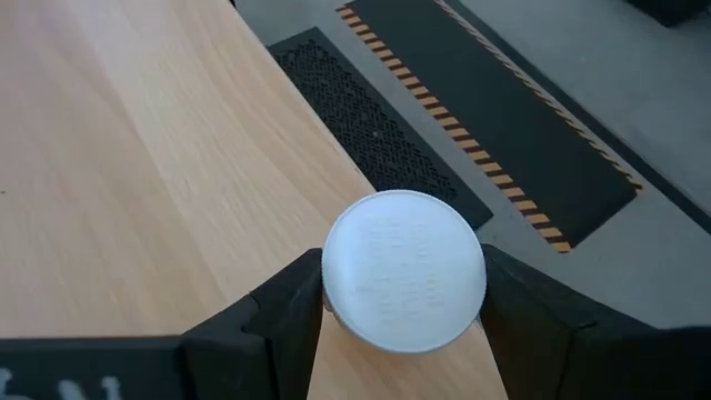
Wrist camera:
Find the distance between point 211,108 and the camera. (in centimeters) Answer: It's about 20.2 centimeters away.
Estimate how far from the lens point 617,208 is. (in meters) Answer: Roughly 1.371 meters.
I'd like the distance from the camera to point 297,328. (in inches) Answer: Roughly 3.0 inches.
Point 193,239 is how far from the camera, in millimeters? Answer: 167 millimeters from the camera.
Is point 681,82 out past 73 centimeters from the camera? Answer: Yep.
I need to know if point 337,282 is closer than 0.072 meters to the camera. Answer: Nope.
